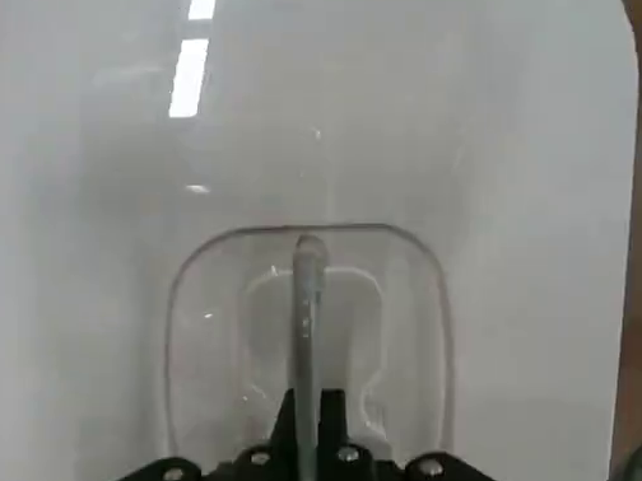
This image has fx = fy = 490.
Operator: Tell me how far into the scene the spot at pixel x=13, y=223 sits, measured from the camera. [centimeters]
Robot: about 14.5 cm
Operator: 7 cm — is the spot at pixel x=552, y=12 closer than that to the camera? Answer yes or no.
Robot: no
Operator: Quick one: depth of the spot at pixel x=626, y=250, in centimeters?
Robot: about 16.6 cm
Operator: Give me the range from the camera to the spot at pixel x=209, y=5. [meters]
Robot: about 0.139 m
